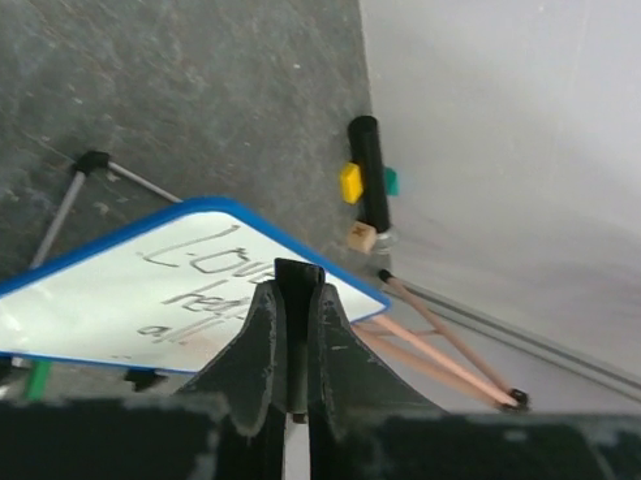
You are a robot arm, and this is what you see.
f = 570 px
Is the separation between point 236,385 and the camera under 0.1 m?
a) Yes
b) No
a) Yes
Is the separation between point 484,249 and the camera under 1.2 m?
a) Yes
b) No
a) Yes
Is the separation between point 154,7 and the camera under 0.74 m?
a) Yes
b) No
a) Yes
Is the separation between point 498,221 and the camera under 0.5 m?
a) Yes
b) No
b) No
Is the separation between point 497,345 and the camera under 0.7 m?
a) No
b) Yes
a) No
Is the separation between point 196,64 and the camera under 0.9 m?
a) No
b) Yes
b) Yes
